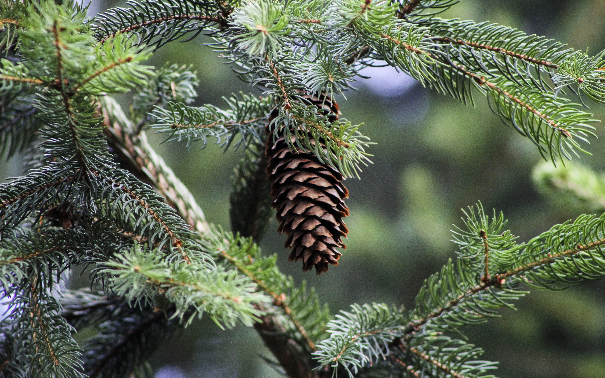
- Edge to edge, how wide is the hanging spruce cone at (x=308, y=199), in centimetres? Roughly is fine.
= 4
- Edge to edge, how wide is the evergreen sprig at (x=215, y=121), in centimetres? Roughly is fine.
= 3
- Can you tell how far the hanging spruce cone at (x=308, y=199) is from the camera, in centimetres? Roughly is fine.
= 30
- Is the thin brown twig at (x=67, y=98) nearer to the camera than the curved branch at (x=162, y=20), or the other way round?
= thin brown twig
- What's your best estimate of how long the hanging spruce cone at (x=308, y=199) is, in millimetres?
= 106
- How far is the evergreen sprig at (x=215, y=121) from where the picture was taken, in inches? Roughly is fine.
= 13
